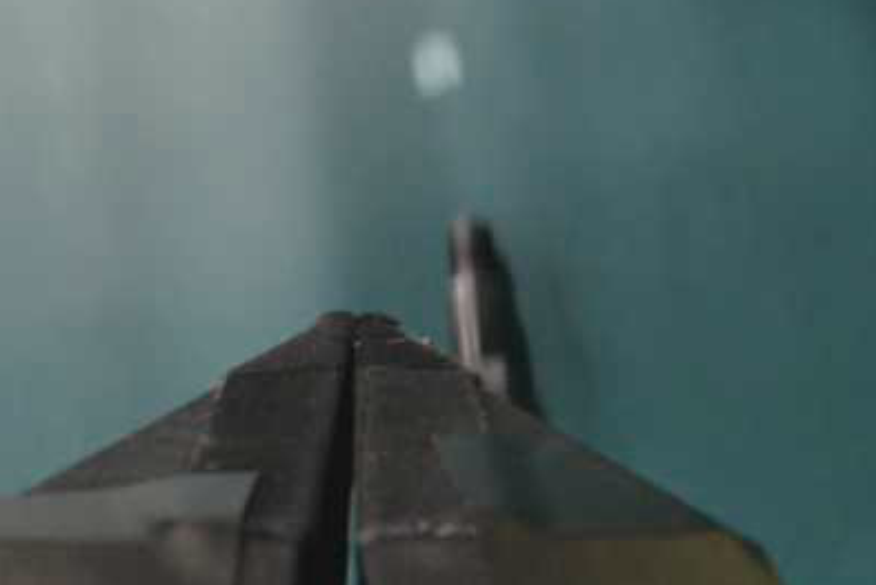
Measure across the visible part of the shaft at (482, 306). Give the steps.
Real span ≈ 1.4 cm
Edge pixels: (450, 308), (508, 306)
Span in pixels = sqrt((508 - 450)^2 + (308 - 306)^2) = 58 px
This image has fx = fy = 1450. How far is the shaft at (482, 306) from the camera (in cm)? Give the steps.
Distance from the camera = focal length * real span / span in pixels = 1450 * 1.4 / 58 = 35.0 cm
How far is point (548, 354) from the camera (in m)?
0.34
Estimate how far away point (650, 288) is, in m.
0.34
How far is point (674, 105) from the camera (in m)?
0.35
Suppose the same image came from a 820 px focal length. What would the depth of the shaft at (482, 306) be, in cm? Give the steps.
Distance from the camera = focal length * real span / span in pixels = 820 * 1.4 / 58 = 19.8 cm
